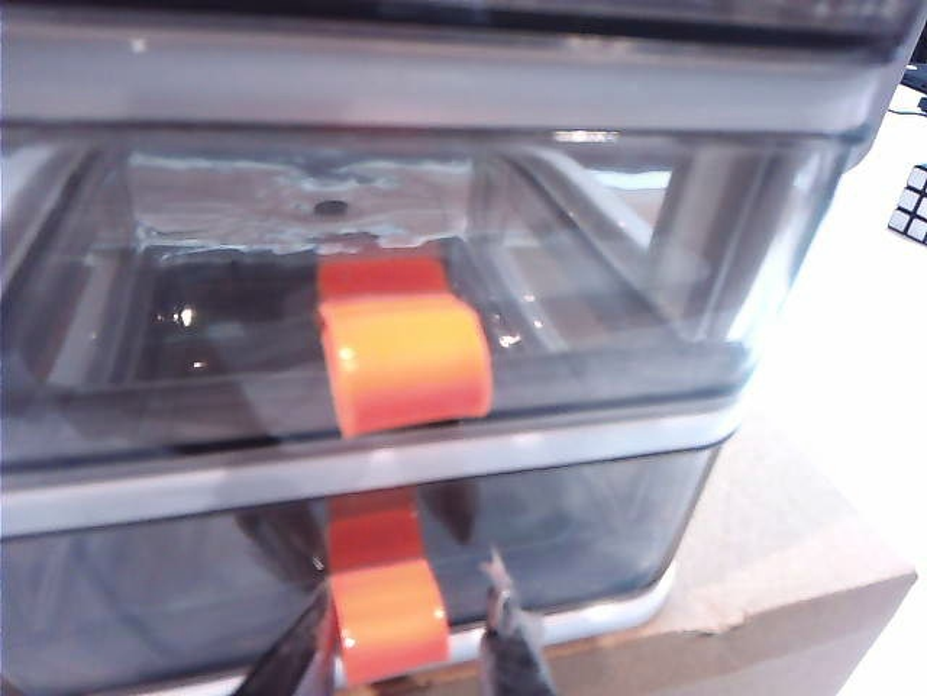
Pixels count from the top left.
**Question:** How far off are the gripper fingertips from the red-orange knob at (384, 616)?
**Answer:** Roughly 5 mm.

